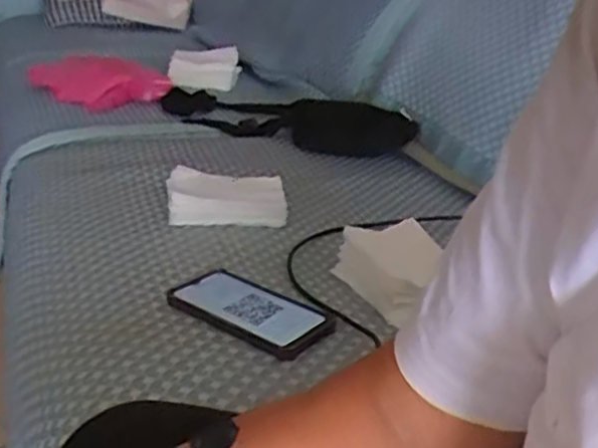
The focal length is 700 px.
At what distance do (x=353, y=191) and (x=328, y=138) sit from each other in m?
0.197

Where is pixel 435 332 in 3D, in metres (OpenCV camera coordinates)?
(0.060, 0.048, 0.306)

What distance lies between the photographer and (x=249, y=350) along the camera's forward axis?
63.5 centimetres

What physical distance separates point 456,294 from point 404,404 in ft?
0.198

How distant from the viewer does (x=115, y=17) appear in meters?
2.036

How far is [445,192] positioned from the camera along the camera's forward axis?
999 millimetres

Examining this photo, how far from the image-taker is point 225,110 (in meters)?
1.380

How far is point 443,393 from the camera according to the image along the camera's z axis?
30.9 centimetres

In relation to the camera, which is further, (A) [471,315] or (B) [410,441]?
(B) [410,441]

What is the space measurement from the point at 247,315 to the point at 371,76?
2.303 feet

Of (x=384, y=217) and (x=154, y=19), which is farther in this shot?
(x=154, y=19)

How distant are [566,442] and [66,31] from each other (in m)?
1.797

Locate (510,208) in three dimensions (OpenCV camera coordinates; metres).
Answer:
(0.083, -0.006, 0.276)

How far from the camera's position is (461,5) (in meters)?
1.176

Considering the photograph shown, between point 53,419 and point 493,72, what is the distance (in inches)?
30.26

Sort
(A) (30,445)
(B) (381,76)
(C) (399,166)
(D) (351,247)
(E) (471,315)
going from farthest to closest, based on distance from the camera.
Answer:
(B) (381,76)
(C) (399,166)
(D) (351,247)
(A) (30,445)
(E) (471,315)

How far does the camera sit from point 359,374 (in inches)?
13.55

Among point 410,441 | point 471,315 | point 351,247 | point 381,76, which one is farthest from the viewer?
point 381,76

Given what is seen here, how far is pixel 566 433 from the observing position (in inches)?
8.76

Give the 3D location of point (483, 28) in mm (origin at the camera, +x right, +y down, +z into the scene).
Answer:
(292, -308, 1105)

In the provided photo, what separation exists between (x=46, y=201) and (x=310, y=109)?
499 millimetres

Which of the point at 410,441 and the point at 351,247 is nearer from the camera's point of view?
the point at 410,441

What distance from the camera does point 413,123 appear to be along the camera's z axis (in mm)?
1135
